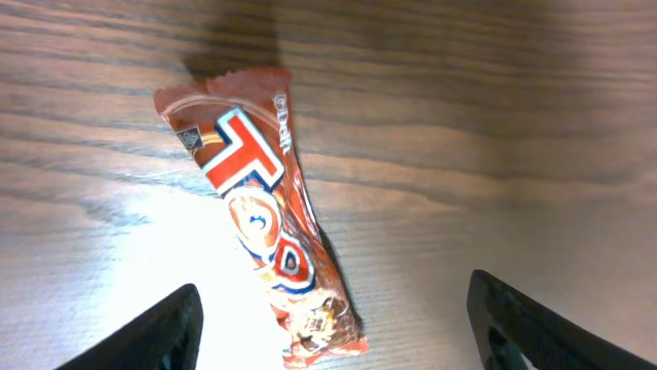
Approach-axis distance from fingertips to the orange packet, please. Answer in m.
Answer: 0.045
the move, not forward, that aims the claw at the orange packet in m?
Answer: 0.035 left and 0.045 up
